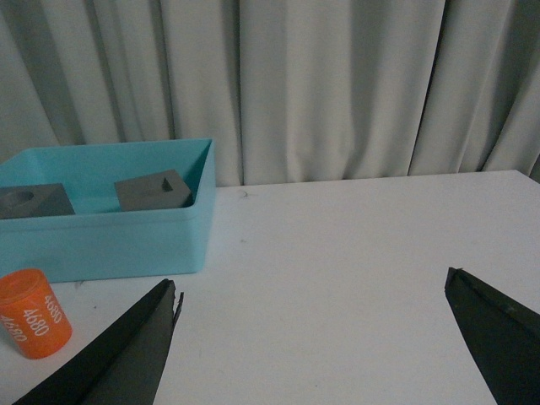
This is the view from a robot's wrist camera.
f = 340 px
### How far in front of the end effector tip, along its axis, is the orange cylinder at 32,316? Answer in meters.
0.138

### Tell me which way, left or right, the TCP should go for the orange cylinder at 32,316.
left

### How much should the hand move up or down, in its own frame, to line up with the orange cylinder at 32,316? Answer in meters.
down: 0.172

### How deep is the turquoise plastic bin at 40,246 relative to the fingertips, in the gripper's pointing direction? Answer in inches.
9.3

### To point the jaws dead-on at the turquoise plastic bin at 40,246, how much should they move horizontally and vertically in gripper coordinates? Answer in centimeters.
left: 27.8; down: 16.6

